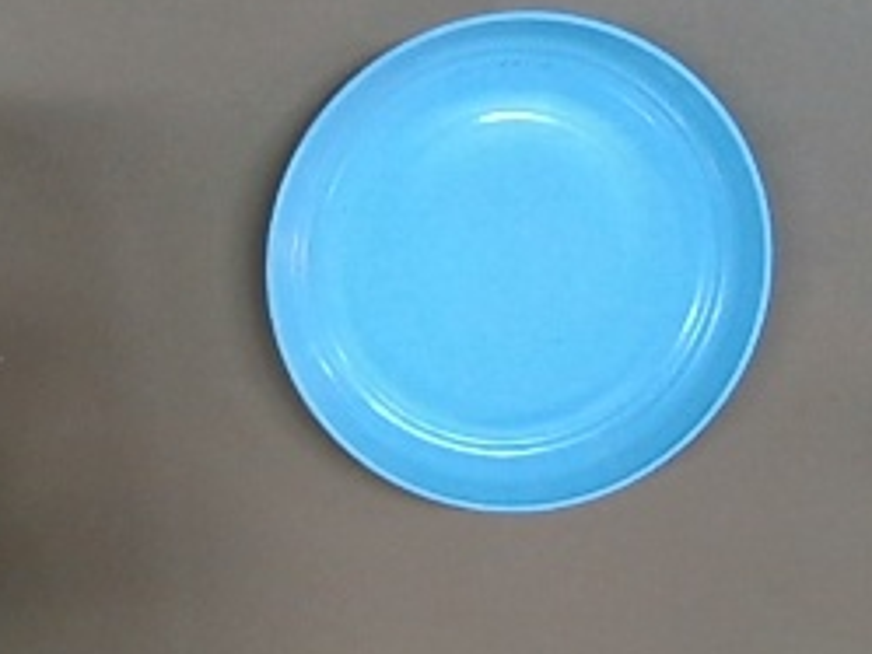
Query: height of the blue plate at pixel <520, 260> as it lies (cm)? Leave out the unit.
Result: 1.7
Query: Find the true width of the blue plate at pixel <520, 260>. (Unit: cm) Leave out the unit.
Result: 19.9
